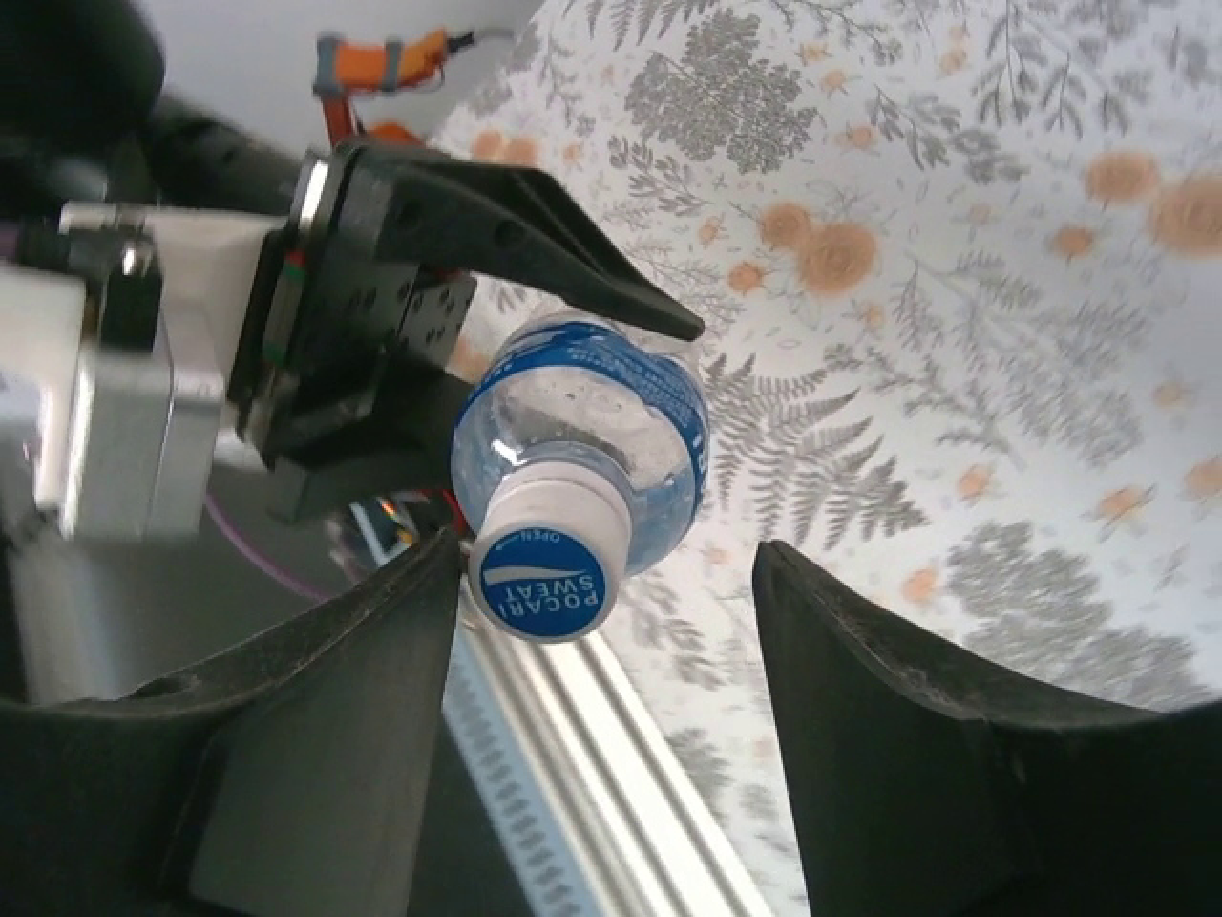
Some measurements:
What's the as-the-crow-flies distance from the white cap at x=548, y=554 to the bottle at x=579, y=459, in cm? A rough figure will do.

Looks like 3cm.

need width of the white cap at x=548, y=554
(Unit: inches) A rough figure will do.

Around 1in, I'd say.

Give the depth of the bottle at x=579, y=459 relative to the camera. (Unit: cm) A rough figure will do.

That's 16cm.

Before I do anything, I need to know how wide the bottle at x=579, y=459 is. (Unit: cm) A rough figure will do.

Somewhere near 6cm.

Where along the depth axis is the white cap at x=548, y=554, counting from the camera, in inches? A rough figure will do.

Maybe 5in.

